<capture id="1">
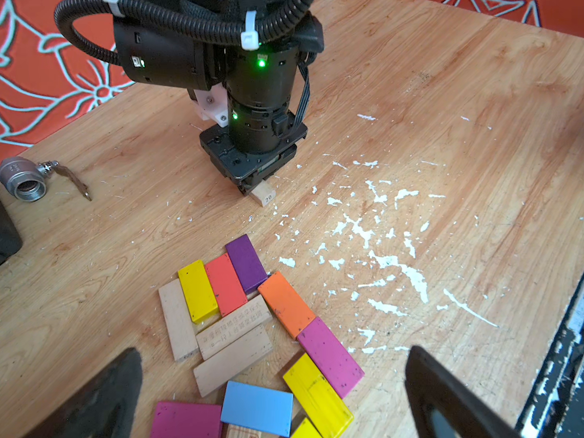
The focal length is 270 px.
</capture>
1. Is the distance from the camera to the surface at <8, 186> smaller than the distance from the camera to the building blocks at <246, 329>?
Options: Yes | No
No
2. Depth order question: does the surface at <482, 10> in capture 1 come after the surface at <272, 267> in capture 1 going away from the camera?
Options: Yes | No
Yes
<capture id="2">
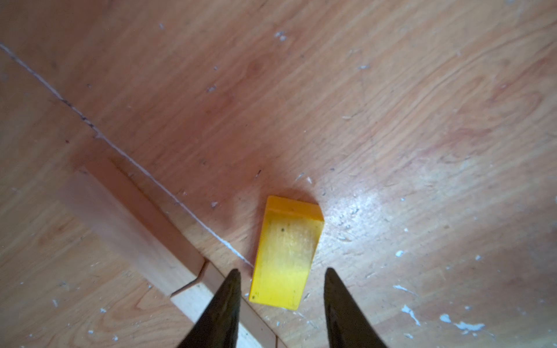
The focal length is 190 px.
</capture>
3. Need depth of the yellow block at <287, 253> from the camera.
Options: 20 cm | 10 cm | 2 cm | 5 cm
10 cm
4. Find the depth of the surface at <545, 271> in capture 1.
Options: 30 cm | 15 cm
30 cm
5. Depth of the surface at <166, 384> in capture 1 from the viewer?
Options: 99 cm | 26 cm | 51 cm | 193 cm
26 cm
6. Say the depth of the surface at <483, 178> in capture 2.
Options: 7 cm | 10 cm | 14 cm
10 cm
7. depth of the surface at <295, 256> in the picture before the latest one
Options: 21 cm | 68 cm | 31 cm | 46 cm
31 cm
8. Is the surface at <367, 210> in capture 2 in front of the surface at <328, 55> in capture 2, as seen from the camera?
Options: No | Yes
No
